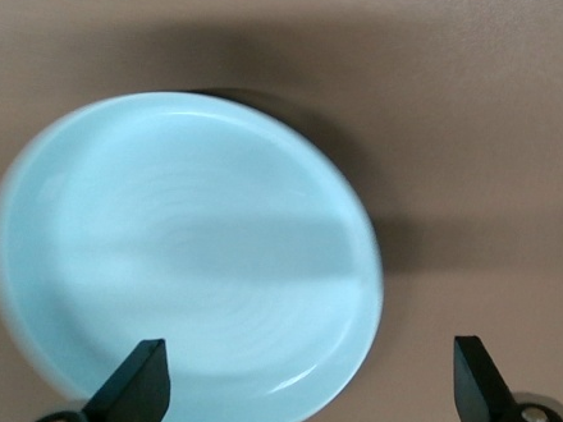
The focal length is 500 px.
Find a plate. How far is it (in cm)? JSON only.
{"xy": [187, 267], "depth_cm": 24.0}
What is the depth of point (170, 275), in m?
0.241
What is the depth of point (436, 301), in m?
0.242
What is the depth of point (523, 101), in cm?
21.1
